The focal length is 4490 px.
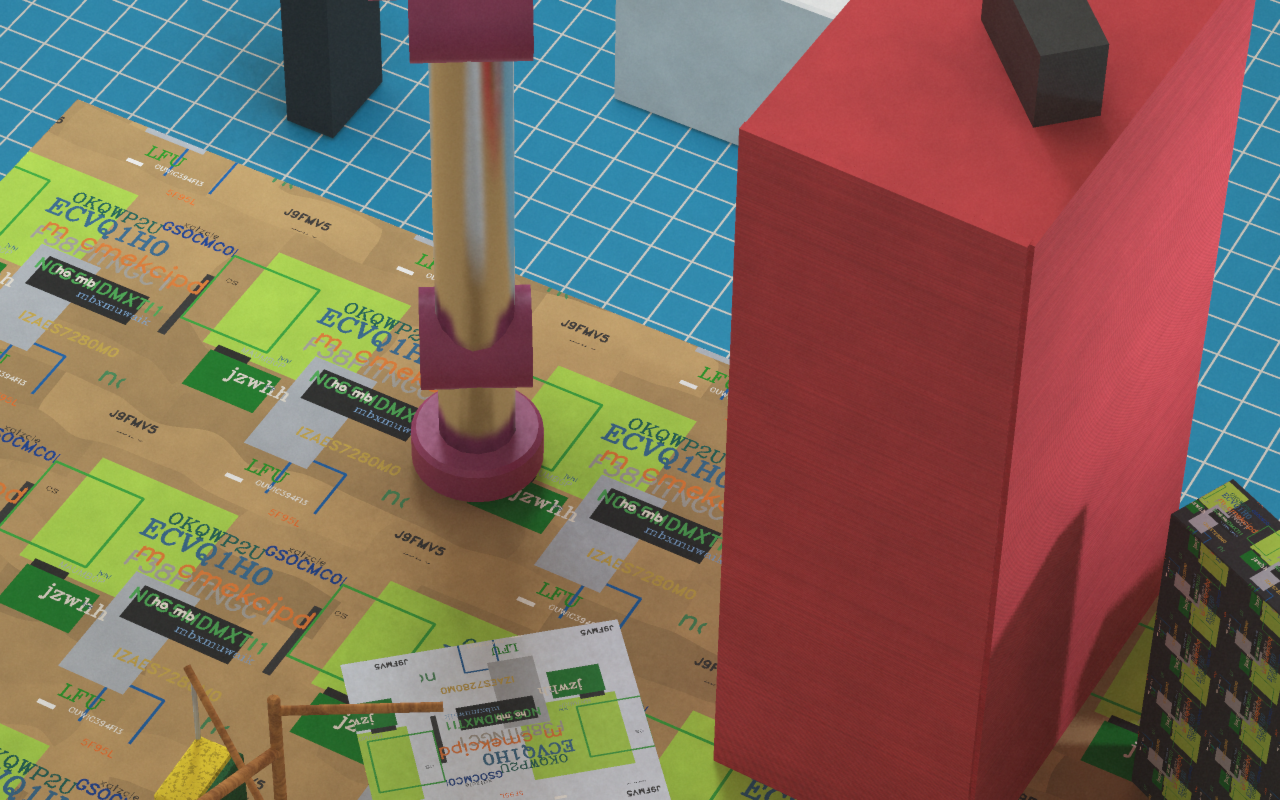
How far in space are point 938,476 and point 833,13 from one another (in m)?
1.996

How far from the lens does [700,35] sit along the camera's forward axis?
4979mm

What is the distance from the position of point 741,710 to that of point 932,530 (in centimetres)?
30.4

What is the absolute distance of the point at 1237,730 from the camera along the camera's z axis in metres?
3.094

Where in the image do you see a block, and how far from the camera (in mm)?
(1050,56), 2769 mm

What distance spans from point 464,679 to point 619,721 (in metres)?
0.121

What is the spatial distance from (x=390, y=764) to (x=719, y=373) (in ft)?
1.525

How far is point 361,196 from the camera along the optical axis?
5007 millimetres

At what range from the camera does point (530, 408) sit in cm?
345.2

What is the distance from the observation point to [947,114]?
2818 mm

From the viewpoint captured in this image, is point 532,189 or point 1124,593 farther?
point 532,189

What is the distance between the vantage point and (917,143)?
2799mm

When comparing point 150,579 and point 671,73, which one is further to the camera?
point 671,73

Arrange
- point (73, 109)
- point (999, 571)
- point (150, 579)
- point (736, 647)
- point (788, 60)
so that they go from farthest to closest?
point (788, 60)
point (73, 109)
point (150, 579)
point (736, 647)
point (999, 571)

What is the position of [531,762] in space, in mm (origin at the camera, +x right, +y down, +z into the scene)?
(-79, 263, 3257)

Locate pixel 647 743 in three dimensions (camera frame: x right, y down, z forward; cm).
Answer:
(0.5, 25.0, 327.1)

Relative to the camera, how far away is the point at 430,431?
3.434 m

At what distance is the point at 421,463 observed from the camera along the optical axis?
11.246 ft
